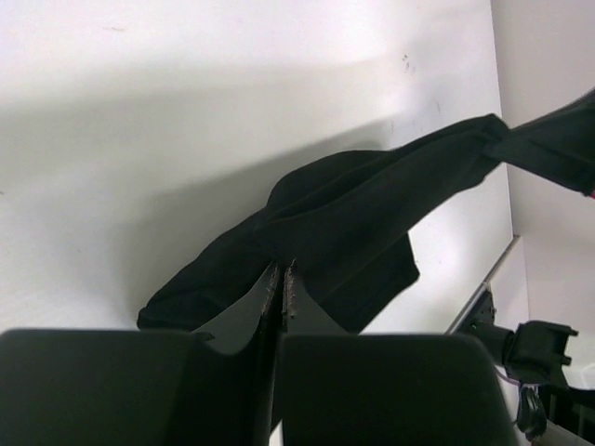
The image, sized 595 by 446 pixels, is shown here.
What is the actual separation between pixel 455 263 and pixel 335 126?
13.20 inches

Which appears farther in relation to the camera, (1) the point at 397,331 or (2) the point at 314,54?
(1) the point at 397,331

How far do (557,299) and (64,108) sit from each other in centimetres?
93.7

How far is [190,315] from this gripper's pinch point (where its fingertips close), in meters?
0.129

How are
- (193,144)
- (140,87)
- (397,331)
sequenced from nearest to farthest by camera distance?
(140,87) < (193,144) < (397,331)

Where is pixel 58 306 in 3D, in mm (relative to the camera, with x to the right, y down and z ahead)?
(-144, 48, 218)

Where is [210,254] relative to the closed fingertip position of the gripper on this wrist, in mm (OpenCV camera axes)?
(-59, 4, 123)

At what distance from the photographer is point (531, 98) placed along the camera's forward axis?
0.646 meters

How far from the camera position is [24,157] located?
20.2 centimetres

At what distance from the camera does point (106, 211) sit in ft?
0.763

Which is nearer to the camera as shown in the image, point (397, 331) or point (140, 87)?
point (140, 87)

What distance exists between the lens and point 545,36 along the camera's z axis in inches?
23.44

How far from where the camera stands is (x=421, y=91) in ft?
1.571

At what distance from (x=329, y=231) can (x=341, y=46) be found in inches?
9.73

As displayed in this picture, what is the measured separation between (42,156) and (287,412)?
0.778 feet

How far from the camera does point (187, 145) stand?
267 millimetres

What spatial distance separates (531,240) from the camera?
2.509 ft

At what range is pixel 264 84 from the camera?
1.015ft

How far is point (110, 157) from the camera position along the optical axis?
23.2 cm

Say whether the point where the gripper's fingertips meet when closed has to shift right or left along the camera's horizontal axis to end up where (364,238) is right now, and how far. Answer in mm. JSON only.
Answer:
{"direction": "right", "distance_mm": 48}

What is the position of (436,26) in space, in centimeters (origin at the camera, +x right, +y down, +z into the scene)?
(19.0, -27.3, 49.4)

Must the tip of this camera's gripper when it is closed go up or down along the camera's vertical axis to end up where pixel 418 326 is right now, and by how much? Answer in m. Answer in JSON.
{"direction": "down", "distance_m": 0.124}

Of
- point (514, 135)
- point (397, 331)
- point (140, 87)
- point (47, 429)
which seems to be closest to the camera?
point (47, 429)

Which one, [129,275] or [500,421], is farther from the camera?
[129,275]

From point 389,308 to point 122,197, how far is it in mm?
341

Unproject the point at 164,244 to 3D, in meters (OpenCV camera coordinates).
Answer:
(-0.095, 0.013, 0.260)

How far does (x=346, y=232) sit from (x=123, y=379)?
192 mm
